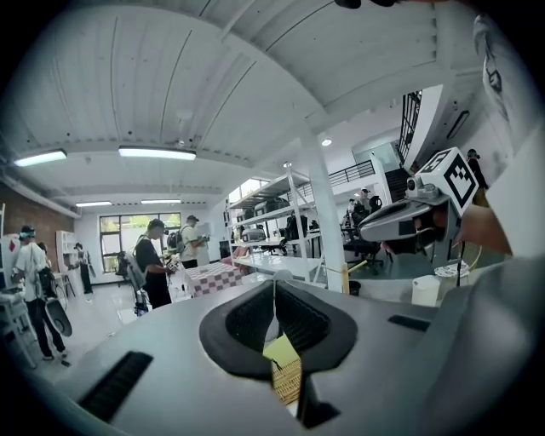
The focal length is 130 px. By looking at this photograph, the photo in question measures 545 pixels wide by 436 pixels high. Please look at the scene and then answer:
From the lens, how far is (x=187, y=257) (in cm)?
206.9

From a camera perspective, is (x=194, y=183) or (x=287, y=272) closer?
(x=287, y=272)

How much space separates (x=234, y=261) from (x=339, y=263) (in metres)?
2.147

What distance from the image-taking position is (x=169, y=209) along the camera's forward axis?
4402mm

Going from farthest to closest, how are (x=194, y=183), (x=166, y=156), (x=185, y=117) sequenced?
(x=194, y=183) → (x=166, y=156) → (x=185, y=117)

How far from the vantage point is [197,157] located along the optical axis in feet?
6.976

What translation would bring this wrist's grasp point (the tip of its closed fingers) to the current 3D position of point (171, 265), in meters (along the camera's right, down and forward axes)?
(-1.162, 0.502, 1.076)

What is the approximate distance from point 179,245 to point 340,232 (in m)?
2.709

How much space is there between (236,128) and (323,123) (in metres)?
1.408

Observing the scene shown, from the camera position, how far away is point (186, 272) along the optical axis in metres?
1.609

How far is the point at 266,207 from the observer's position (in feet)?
7.000

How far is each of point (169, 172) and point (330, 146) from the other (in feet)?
26.060

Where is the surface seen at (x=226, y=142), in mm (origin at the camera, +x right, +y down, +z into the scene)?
(-895, -1411, 2170)

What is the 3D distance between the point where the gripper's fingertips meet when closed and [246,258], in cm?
292.2

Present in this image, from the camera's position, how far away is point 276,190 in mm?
2203

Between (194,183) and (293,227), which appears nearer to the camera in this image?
(293,227)

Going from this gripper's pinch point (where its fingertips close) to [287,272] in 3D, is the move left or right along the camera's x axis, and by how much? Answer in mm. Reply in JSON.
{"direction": "right", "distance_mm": 125}

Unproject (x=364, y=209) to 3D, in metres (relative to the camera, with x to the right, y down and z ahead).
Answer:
(2.416, -0.200, 2.998)

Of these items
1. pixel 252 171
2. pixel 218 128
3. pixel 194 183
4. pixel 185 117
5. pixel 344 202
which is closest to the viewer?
pixel 185 117

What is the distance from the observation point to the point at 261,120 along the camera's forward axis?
1799mm

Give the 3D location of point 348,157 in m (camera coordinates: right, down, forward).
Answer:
(4.488, -3.539, 6.592)

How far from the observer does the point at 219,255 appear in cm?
537.8

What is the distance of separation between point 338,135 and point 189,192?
7692mm

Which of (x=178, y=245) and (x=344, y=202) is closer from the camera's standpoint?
(x=178, y=245)

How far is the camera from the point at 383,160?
18.670 feet

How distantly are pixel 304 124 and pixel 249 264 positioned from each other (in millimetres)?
2662

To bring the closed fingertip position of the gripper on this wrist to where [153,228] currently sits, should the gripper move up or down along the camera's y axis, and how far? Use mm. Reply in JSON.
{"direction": "down", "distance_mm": 89}
